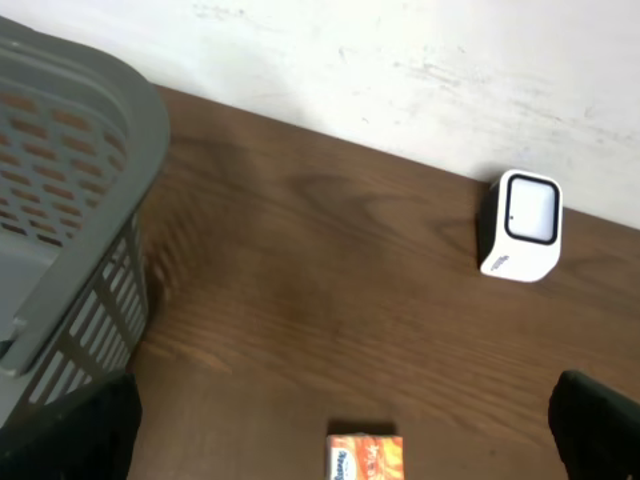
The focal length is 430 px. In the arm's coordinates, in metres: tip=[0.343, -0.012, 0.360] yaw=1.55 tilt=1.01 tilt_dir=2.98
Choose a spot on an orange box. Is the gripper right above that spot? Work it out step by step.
Orange box: at (367, 458)
Going straight down, the gripper lands at: (247, 471)
Error right in the image ≈ 0.107 m
Error up in the image ≈ 0.013 m
Image right, in the arm's axes = (cos(yaw), sin(yaw)) = (cos(1.55), sin(1.55)) = (0.021, 1.000)
Image up, in the arm's axes = (-sin(yaw), cos(yaw)) = (-1.000, 0.021)
Move = error right × image right + error up × image up = 0.107 × (0.021, 1.000) + 0.013 × (-1.000, 0.021) = (-0.011, 0.107) m
Target = tip + move = (0.343, -0.012) + (-0.011, 0.107) = (0.332, 0.095) m
Distance to move = √((-0.011)² + 0.107²) = 0.108 m
Lined up (within 0.02 m)? 0.108 ≥ 0.02, so no
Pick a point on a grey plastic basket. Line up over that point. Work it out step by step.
Grey plastic basket: at (50, 166)
Going straight down, the gripper lands at: (247, 471)
Error right in the image ≈ -0.190 m
Error up in the image ≈ 0.205 m
Image right, in the arm's axes = (cos(yaw), sin(yaw)) = (cos(1.55), sin(1.55)) = (0.021, 1.000)
Image up, in the arm's axes = (-sin(yaw), cos(yaw)) = (-1.000, 0.021)
Move = error right × image right + error up × image up = -0.190 × (0.021, 1.000) + 0.205 × (-1.000, 0.021) = (-0.209, -0.186) m
Target = tip + move = (0.343, -0.012) + (-0.209, -0.186) = (0.134, -0.198) m
Distance to move = √((-0.209)² + (-0.186)²) = 0.280 m
Already lined up (within 0.02 m)? 0.280 ≥ 0.02, so no
